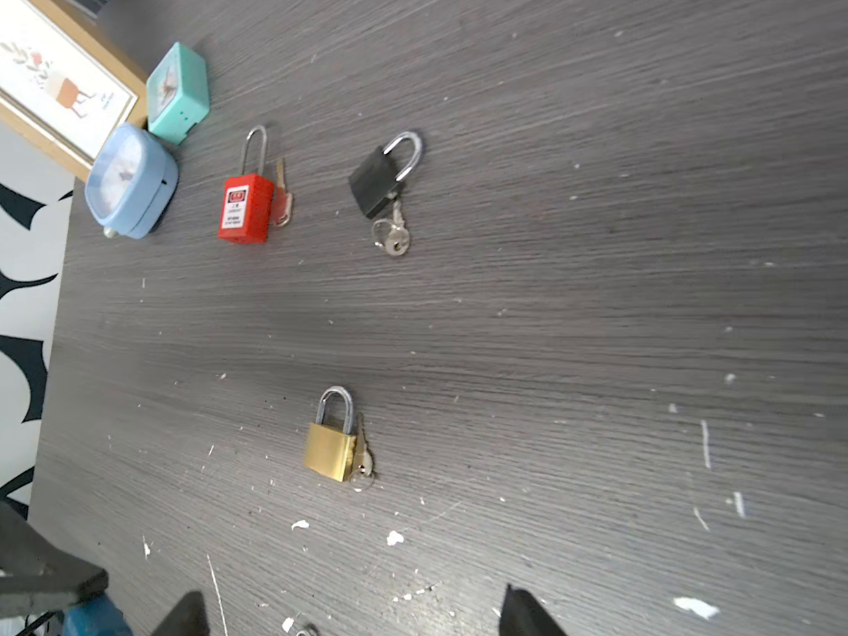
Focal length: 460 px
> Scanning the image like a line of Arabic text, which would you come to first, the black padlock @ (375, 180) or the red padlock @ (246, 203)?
the black padlock
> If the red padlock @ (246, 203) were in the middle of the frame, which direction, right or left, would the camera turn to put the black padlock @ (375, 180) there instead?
right
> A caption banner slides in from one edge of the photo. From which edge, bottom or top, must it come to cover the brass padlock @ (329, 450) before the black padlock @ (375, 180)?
bottom
